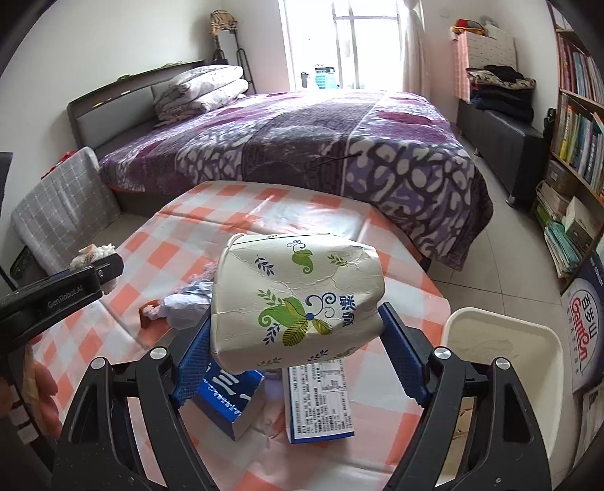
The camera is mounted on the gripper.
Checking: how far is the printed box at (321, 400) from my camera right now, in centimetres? 16.6
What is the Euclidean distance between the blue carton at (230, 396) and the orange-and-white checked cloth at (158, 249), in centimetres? 32.3
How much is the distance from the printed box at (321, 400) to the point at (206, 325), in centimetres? 13.5
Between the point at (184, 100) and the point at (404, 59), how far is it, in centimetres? 192.1
